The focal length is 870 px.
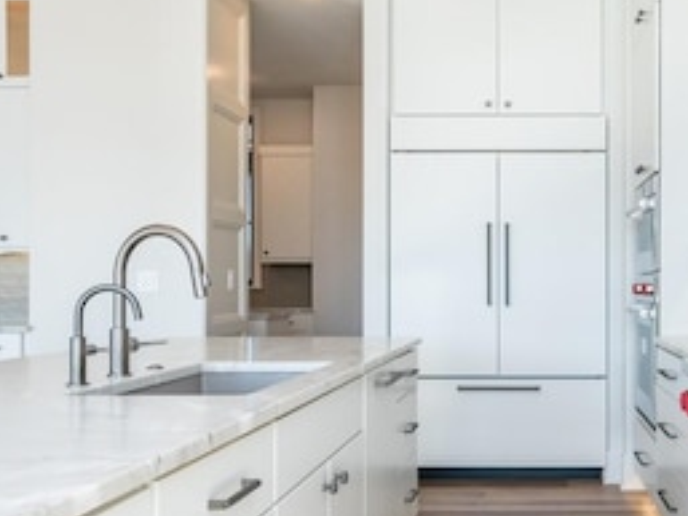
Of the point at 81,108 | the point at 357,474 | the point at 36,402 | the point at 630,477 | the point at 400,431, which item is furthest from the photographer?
the point at 81,108

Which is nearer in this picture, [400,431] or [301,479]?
[301,479]

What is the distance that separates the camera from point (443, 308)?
4515 millimetres

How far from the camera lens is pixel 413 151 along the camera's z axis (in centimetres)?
457

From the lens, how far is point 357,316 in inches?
311

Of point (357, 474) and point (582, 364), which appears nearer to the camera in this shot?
point (357, 474)

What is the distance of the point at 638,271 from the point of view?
13.2ft

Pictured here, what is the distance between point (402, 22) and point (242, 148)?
133 cm

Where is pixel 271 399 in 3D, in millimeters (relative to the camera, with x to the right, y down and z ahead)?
(-116, 249, 1571)

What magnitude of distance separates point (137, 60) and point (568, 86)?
2220 mm

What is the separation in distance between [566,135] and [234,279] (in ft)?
6.81

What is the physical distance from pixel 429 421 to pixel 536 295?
33.6 inches

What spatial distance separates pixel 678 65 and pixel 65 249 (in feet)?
10.6

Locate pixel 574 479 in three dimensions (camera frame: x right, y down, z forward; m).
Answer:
(1.20, 1.16, 4.37)

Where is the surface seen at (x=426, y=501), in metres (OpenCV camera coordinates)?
(0.40, 1.15, 4.09)

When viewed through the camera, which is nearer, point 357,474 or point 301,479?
point 301,479

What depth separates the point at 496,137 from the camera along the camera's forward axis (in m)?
4.48

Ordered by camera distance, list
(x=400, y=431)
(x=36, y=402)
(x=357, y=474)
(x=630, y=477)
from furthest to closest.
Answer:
(x=630, y=477), (x=400, y=431), (x=357, y=474), (x=36, y=402)

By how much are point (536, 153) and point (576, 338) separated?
985mm

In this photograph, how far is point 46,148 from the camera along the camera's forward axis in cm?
494

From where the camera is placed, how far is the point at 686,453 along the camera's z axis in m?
2.47

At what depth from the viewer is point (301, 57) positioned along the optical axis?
269 inches

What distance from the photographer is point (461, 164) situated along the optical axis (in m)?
4.52
